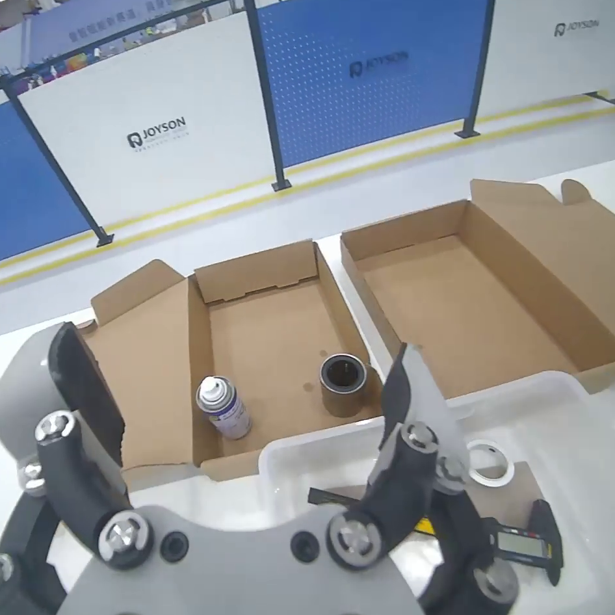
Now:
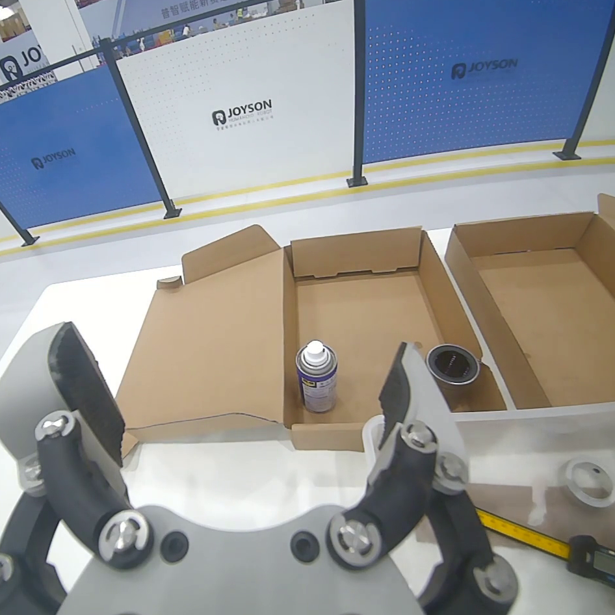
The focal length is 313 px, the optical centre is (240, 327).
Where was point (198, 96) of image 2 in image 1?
[112, 121]
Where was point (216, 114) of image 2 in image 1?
[131, 137]
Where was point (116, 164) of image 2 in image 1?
[37, 199]
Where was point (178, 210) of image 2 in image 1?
[110, 236]
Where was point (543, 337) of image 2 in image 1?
[433, 326]
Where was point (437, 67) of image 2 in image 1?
[335, 69]
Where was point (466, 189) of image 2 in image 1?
[380, 179]
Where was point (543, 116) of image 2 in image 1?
[440, 100]
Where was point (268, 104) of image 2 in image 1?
[181, 121]
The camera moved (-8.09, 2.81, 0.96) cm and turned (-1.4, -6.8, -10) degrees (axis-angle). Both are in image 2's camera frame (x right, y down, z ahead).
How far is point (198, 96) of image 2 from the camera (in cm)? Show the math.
In image 1: (112, 121)
Lens distortion: too large to triangulate
Depth by eye ≈ 197.3 cm
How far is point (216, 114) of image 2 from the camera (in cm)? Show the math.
In image 1: (131, 137)
Lens distortion: small
Without the rotation = (131, 137) rotated by (1.4, 6.8, 10) degrees = (204, 119)
Shift in x = 204 - 216 = -12 px
Pixels from centre = 204 - 240 = -36 px
Depth = (focal length · move right - pixels from centre · move ahead) / shift = (313 · (-8.09) - (-36) · 0.96) / (-12) = (-2532.17 - (-34.56)) / (-12) = -2497.61 / (-12) = 208.1 cm
